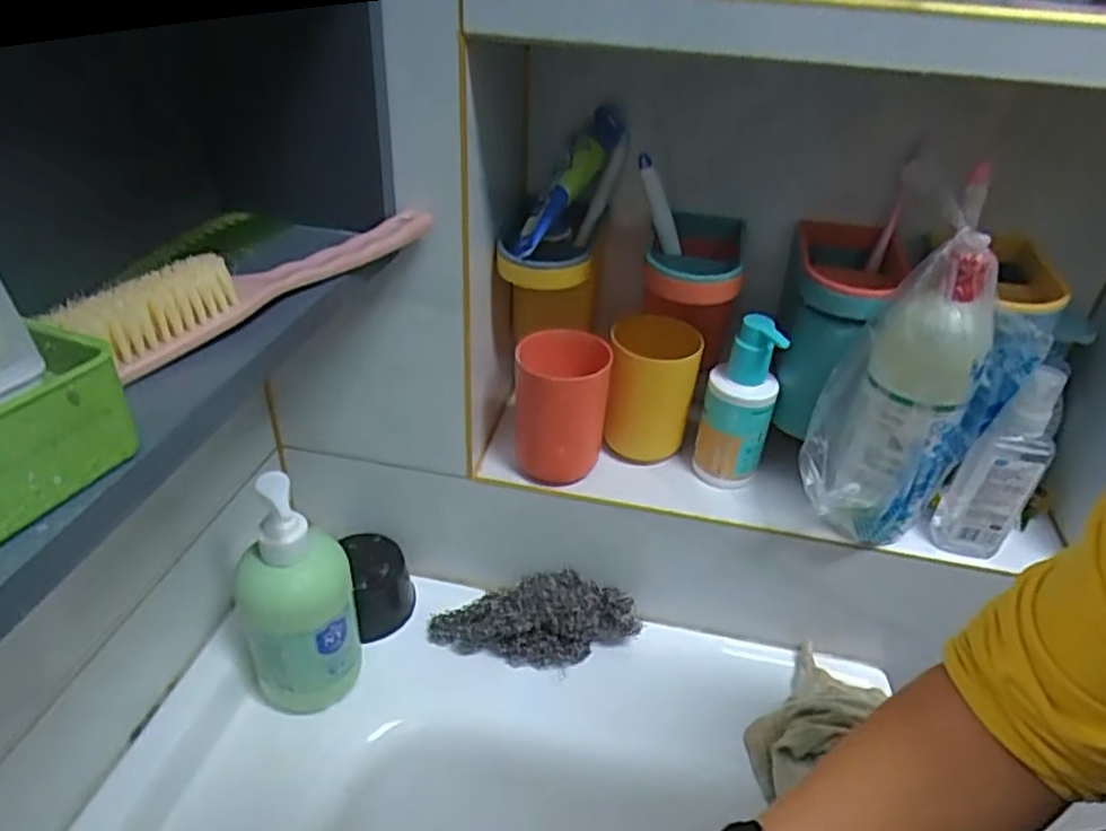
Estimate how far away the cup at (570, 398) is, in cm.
54.7
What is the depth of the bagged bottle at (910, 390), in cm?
46.1
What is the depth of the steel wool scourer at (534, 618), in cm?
57.2
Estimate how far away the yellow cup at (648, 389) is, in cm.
57.2
